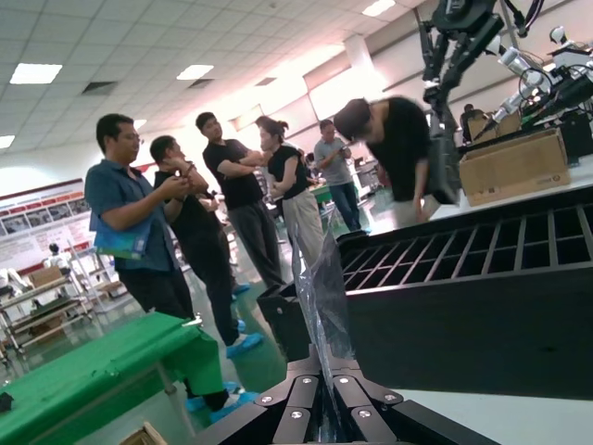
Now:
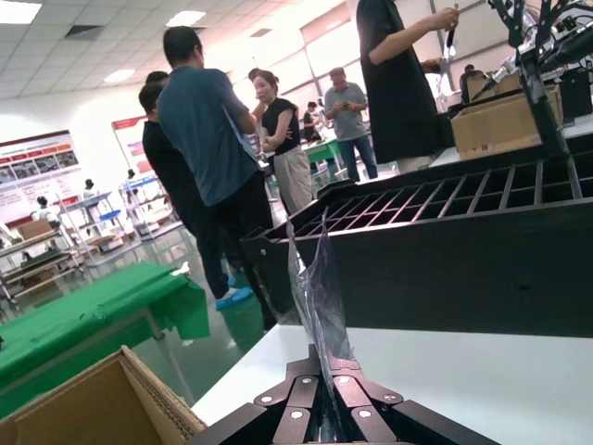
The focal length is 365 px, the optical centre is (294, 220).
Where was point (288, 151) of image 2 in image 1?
[297, 195]
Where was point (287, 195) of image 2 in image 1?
[298, 237]
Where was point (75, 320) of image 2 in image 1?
[87, 377]
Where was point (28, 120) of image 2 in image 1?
[43, 170]
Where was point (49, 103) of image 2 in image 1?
[64, 153]
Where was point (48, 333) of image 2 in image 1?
[59, 391]
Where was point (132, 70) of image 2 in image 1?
[143, 120]
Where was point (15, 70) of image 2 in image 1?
[34, 125]
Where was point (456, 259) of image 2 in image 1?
[475, 319]
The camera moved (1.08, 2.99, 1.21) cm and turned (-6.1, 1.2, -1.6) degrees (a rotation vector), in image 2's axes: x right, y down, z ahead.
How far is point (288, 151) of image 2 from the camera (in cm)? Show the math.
In image 1: (297, 195)
Lens distortion: small
Without the rotation = (297, 195) rotated by (6.1, -1.2, 1.6) degrees = (291, 156)
Disparity in y = 156 - 151 = 5 px, too small to triangulate
Depth ~ 265.1 cm
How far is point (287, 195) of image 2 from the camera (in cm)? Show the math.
In image 1: (298, 237)
Lens distortion: small
Without the rotation = (298, 237) rotated by (6.1, -1.2, 1.6) degrees = (290, 198)
Disparity in x = 290 - 287 = 3 px, too small to triangulate
Depth ~ 270.7 cm
